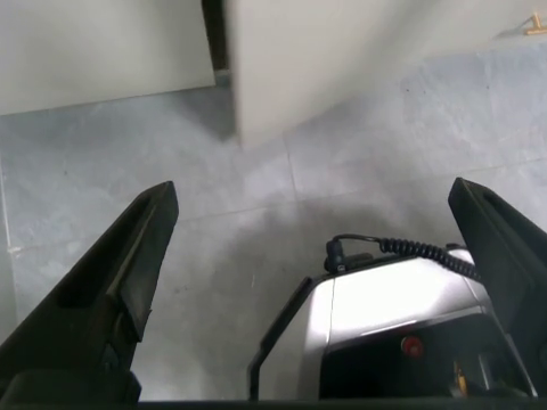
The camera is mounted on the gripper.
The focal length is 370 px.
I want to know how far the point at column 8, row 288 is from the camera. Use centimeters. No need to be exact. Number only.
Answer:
66
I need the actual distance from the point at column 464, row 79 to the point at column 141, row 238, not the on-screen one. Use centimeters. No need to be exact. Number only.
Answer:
88
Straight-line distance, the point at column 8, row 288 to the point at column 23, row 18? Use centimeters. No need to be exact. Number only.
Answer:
48
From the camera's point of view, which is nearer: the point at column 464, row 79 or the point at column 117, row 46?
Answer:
point at column 117, row 46
